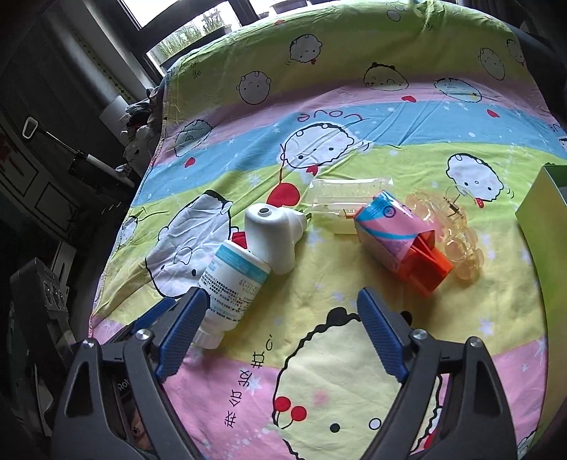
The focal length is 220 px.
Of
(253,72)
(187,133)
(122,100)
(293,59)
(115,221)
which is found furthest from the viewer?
(115,221)

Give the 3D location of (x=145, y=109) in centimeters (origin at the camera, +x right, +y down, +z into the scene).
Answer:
(-46.3, -40.8, 53.0)

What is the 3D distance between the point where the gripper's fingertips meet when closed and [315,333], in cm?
6.3

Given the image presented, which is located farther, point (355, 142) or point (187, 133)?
point (187, 133)

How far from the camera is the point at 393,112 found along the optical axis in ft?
0.879

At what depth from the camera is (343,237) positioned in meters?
0.201

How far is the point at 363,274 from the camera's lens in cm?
17.6

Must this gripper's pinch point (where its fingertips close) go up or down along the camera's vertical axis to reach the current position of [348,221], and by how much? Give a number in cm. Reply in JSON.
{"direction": "up", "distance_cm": 4.6}

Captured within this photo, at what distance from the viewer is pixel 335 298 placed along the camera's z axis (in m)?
0.175

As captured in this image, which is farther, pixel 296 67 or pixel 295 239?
pixel 296 67

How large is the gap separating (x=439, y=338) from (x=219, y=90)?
0.566 metres

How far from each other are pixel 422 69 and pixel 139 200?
2.205 ft

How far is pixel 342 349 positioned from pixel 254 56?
537mm

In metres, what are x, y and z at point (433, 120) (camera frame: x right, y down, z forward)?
(0.219, -0.164, 0.233)

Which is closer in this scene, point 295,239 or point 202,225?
point 295,239

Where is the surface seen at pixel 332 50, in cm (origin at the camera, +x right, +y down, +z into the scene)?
(9.8, -37.6, 32.6)

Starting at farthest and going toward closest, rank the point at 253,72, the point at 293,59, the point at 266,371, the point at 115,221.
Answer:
the point at 115,221
the point at 253,72
the point at 293,59
the point at 266,371

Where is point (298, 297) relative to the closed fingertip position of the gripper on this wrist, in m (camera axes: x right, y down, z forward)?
(0.011, 0.022, 0.057)

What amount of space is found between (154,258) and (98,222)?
2105 mm

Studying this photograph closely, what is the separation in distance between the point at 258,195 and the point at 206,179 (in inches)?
4.77

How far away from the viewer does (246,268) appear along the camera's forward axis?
173 mm

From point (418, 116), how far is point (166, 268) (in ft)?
1.401

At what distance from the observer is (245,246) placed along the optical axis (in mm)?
238

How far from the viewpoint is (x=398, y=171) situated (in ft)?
0.702

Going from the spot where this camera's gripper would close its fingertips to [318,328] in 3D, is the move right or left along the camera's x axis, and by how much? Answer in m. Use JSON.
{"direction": "right", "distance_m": 0.026}

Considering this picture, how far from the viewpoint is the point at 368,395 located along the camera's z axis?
12.0cm

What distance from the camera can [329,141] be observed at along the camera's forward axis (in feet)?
0.894
